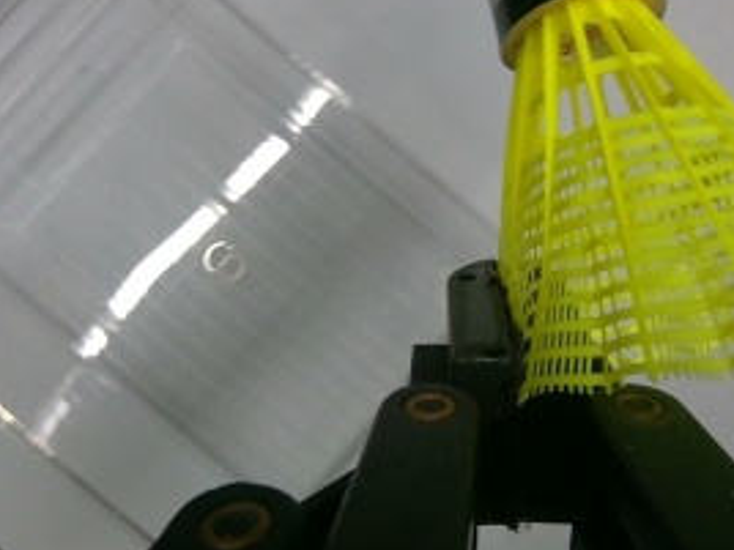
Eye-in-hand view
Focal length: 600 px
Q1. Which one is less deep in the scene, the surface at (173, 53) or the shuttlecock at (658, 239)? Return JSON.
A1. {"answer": "shuttlecock at (658, 239)"}

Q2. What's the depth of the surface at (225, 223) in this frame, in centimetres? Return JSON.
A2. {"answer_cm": 28.5}

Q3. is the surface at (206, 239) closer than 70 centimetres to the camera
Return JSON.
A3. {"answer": true}

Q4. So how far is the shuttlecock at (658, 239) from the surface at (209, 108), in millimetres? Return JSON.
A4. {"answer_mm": 250}

